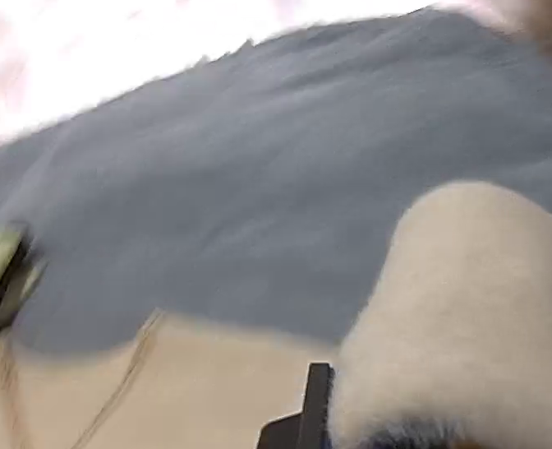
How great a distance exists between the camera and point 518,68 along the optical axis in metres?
0.687

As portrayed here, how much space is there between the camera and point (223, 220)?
0.579 metres

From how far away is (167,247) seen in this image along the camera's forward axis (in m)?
0.573

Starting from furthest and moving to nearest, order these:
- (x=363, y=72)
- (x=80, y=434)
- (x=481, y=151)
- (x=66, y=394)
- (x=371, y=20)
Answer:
1. (x=371, y=20)
2. (x=363, y=72)
3. (x=481, y=151)
4. (x=66, y=394)
5. (x=80, y=434)

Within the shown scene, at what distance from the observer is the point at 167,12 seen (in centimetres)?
122.7

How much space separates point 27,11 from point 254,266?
3.813 feet

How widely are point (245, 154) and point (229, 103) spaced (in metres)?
0.243

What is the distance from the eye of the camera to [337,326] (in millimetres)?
390

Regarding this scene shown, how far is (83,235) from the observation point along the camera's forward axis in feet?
2.162

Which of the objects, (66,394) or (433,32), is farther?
(433,32)

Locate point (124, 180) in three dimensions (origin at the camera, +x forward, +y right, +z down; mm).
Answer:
(741, -231, -67)

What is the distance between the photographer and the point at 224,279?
0.490 metres

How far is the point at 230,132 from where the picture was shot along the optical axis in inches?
30.14

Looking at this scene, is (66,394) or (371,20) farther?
(371,20)

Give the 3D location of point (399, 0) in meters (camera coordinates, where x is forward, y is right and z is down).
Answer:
(1.166, 0.298, -0.575)

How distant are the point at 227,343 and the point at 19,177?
2.685 ft

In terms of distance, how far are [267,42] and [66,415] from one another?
0.993 meters

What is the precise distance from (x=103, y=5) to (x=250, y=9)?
1.326ft

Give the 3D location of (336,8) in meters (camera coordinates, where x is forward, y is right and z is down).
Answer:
(1.182, 0.138, -0.545)

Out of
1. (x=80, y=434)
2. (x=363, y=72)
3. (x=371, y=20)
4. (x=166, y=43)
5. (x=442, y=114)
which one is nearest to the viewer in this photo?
(x=80, y=434)

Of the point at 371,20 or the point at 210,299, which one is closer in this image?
the point at 210,299

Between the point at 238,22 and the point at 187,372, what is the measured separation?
3.442 ft

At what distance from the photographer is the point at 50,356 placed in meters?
0.471
